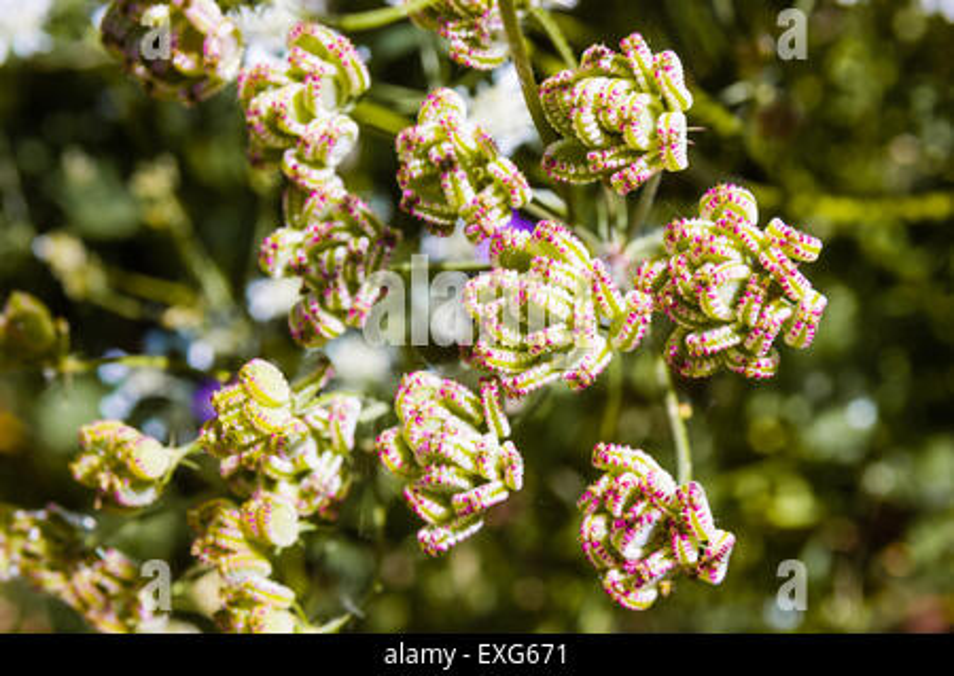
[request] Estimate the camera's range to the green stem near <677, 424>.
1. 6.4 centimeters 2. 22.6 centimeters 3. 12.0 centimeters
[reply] 3
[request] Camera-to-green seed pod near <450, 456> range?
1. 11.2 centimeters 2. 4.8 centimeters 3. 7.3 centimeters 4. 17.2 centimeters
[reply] 1
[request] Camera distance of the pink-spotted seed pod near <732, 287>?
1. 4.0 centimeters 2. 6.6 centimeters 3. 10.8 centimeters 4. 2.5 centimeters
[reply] 3
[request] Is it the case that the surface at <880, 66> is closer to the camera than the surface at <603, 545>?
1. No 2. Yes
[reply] 1
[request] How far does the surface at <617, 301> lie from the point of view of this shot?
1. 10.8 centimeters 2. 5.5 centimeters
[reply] 1
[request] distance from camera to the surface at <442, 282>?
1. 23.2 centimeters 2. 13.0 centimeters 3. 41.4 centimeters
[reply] 2
